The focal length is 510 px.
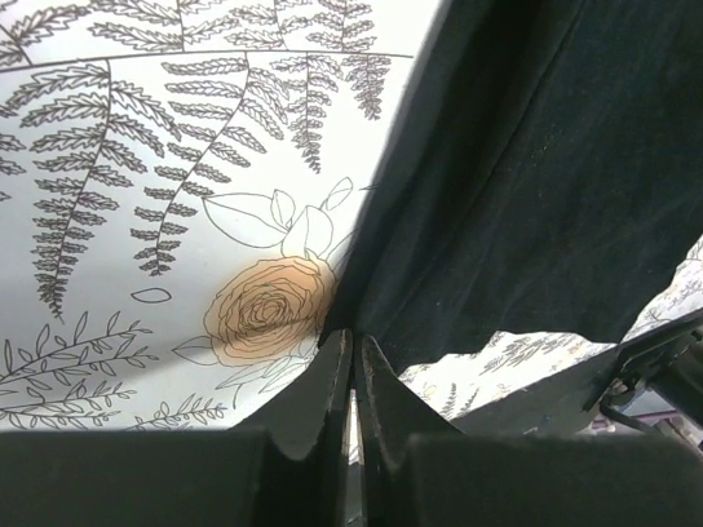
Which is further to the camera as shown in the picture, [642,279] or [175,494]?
[642,279]

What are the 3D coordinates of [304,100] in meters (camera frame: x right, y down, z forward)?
(-0.010, -0.036, 0.112)

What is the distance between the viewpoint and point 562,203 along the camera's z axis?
18.1 centimetres

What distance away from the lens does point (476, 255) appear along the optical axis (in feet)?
0.53

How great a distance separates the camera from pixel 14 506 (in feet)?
0.10

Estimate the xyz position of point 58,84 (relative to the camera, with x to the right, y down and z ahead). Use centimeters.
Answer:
(-4.9, -3.0, 8.6)

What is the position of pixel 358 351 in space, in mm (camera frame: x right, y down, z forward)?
(2, 22, 125)

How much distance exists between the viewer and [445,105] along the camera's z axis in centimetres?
13.2

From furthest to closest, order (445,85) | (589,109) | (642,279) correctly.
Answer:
(642,279)
(589,109)
(445,85)

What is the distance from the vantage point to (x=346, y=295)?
0.514ft

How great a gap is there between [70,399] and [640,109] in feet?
0.65

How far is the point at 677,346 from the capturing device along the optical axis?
41.9 centimetres

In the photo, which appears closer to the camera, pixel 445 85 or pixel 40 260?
pixel 40 260

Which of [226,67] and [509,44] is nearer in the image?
[226,67]

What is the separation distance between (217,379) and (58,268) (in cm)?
6.2

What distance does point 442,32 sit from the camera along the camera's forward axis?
0.395ft

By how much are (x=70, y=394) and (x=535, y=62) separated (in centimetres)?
14.6

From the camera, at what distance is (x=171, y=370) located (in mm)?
140

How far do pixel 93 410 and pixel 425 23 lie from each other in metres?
0.13

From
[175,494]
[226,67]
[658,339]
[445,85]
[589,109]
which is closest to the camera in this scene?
[175,494]

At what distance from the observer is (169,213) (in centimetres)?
11.2

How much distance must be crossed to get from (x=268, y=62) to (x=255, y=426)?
7.0 cm

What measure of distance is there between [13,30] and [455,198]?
0.363 ft
